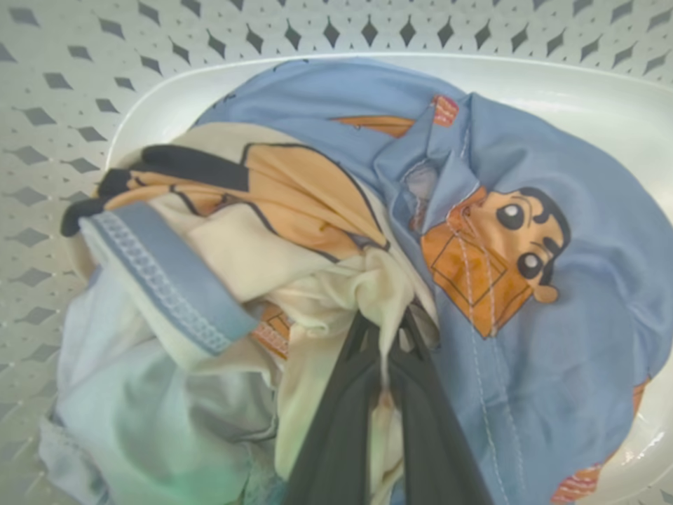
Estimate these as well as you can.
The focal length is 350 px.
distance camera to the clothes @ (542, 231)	3.4 inches
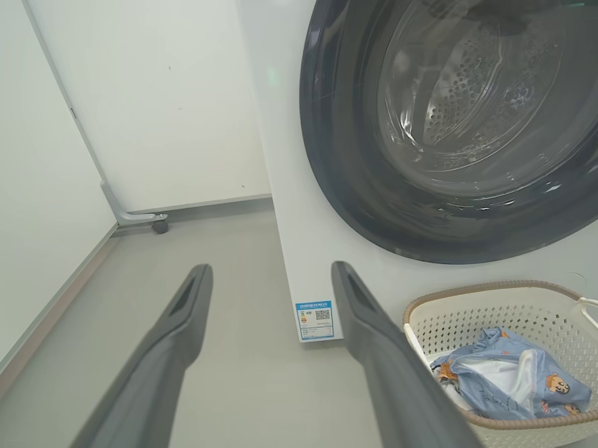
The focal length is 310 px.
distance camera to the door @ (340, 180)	15.2 inches
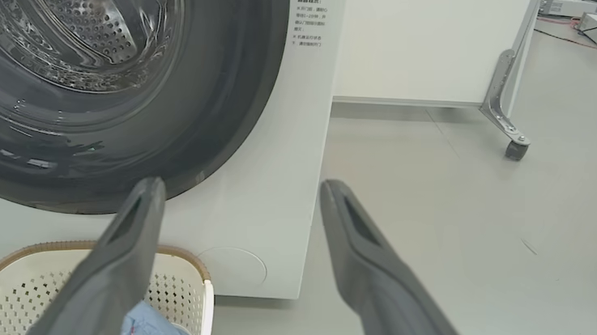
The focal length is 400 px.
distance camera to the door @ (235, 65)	13.9 inches
